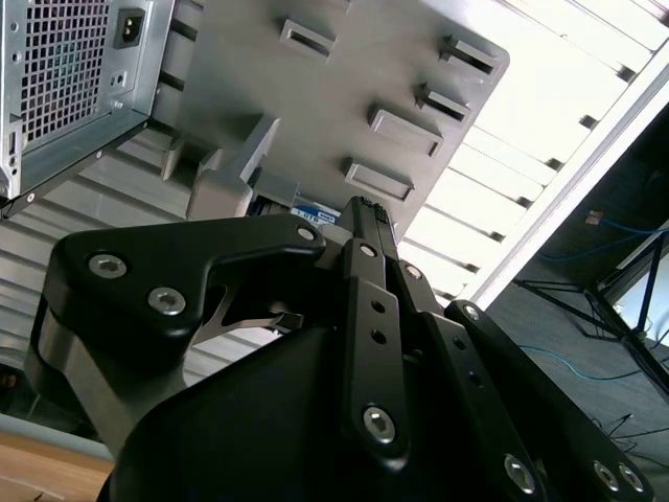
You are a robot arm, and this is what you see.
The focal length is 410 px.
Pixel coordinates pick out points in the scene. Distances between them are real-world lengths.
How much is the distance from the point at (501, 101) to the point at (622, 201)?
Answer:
118.1cm
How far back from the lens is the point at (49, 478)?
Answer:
81.5cm
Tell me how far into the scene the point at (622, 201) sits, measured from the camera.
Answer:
123.9cm
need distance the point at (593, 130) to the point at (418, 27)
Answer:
16.6cm
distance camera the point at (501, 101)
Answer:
32.1cm
